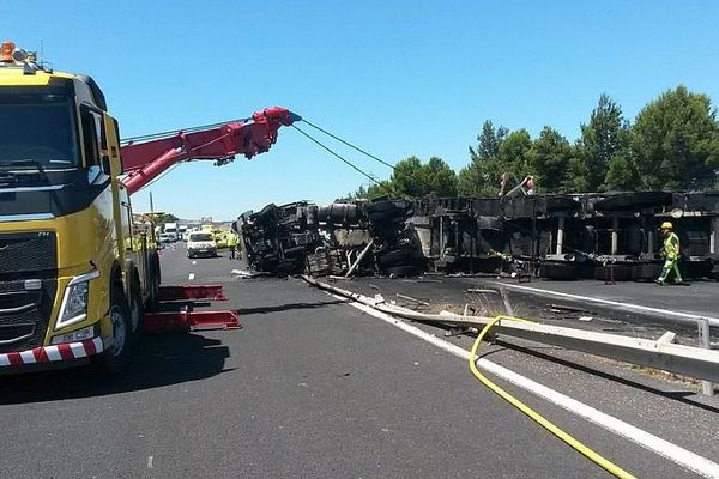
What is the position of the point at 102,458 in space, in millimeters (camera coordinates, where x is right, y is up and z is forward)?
(-1866, -1588, 5016)

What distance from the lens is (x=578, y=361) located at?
794 centimetres

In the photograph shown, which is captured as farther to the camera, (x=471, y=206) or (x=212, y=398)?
(x=471, y=206)

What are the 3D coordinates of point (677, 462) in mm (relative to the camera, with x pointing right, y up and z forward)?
(2100, -1475, 4559)

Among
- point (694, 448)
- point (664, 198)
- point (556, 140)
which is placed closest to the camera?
point (694, 448)

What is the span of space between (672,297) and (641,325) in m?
4.82

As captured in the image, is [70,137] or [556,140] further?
[556,140]

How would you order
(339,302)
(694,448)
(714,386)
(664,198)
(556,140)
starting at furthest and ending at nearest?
(556,140)
(664,198)
(339,302)
(714,386)
(694,448)

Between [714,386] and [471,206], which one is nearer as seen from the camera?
[714,386]

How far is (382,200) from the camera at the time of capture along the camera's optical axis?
22.0 meters

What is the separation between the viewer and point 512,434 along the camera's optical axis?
5.32 metres

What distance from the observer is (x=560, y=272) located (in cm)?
1984

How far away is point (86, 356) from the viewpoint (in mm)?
6922

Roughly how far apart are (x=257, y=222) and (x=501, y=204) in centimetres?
799

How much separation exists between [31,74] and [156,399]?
3.74 meters

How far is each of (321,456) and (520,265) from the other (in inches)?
662

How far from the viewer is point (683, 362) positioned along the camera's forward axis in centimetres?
573

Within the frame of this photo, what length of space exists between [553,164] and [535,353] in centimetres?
5358

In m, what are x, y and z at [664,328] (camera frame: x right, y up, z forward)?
(4.74, -1.39, 10.74)

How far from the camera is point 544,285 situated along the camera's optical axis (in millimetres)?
18562

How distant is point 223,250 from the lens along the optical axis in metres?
55.9

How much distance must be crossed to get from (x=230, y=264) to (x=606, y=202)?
68.6 ft

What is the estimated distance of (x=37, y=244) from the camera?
6688 millimetres
